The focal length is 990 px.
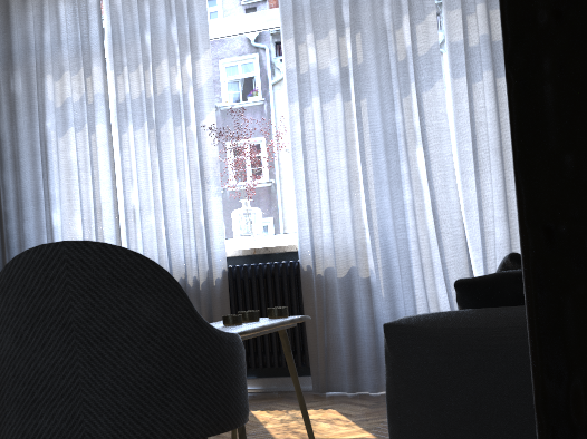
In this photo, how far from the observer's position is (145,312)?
2.08 metres

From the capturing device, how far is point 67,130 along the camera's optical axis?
6.01 meters

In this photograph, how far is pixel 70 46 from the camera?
599 cm

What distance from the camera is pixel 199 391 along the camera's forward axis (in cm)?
215

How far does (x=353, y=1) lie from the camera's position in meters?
5.41

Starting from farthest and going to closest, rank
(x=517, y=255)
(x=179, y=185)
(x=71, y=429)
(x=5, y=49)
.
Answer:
1. (x=5, y=49)
2. (x=179, y=185)
3. (x=517, y=255)
4. (x=71, y=429)

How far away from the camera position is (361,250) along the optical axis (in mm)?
5361

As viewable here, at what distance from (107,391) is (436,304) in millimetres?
3349

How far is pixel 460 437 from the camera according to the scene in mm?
1995

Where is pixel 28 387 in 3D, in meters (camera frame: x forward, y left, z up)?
(2.09, 0.57, -0.36)

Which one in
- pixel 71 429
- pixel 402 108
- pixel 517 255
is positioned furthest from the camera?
pixel 402 108

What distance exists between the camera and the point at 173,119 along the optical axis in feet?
18.8

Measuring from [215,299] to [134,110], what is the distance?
1.22 meters

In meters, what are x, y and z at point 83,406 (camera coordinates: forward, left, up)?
(2.06, 0.45, -0.40)

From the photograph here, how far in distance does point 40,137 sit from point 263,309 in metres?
1.78

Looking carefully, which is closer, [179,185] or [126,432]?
[126,432]

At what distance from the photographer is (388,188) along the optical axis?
17.6ft

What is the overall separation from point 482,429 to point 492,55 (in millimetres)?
3506

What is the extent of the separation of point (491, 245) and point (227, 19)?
2.15m

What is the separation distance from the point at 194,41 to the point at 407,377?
3.98 m

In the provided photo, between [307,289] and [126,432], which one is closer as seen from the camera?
[126,432]

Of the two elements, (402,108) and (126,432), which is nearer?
(126,432)

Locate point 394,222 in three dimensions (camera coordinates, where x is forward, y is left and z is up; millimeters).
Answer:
(5314, -528, -16)
